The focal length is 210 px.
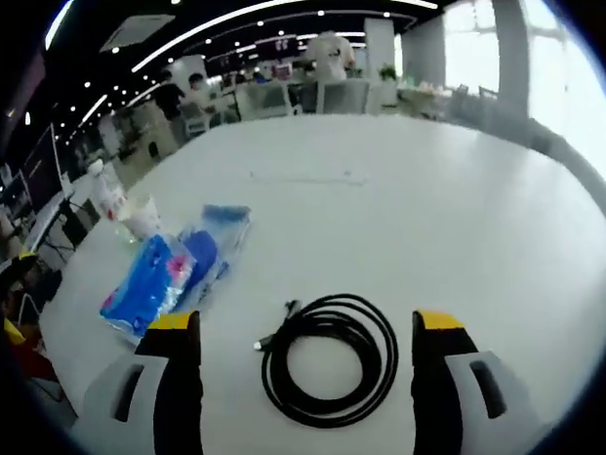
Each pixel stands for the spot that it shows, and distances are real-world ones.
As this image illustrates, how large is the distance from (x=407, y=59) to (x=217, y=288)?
6575 millimetres

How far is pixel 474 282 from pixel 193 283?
33.5cm

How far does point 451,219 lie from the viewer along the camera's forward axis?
0.257 m

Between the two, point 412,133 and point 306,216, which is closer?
point 306,216

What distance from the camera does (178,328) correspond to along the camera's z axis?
0.079 m

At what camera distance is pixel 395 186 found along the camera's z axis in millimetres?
335

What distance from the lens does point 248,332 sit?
0.179 meters

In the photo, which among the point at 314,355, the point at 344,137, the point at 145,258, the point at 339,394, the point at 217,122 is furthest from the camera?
the point at 217,122

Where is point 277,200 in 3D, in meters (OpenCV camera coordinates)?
(-0.042, -0.044, 0.339)

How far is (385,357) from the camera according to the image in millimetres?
144

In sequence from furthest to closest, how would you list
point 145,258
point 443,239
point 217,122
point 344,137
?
point 217,122 → point 344,137 → point 443,239 → point 145,258

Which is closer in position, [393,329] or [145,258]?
[393,329]

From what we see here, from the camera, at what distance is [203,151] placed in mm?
630

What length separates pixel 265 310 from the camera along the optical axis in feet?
0.647

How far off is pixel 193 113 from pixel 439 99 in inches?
131.61

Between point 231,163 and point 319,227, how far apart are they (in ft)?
1.115

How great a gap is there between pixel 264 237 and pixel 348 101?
1405 millimetres

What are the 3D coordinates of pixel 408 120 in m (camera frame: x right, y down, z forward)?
(0.436, -0.441, 0.694)

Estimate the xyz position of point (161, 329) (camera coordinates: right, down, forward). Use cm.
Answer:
(-7.0, 5.1, 7.5)

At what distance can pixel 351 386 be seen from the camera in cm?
13.2

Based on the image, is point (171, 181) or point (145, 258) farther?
point (171, 181)

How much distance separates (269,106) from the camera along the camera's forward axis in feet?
6.475

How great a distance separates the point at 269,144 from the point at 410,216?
0.439 meters
